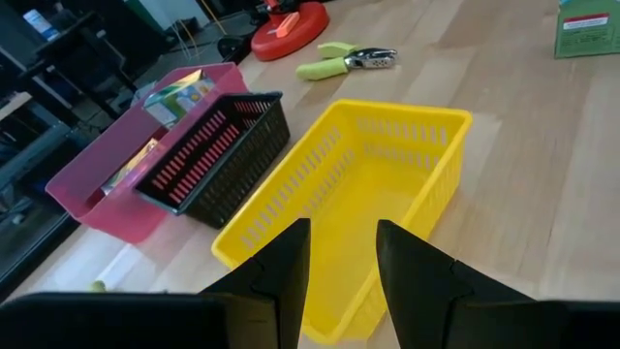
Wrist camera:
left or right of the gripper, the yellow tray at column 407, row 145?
right
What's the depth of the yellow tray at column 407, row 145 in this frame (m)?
around 0.238 meters
